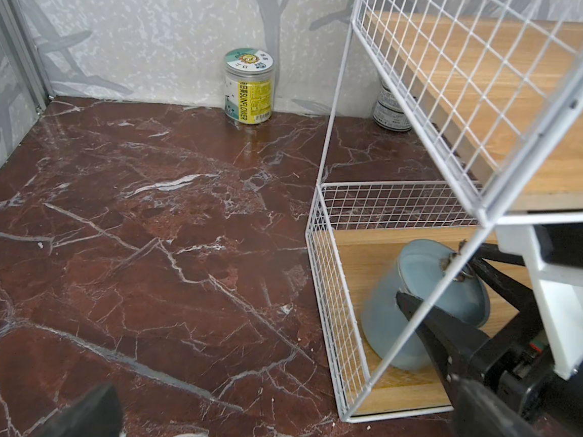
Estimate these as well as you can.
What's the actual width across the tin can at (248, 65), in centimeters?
7.3 cm
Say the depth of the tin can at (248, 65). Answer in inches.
20.5 in
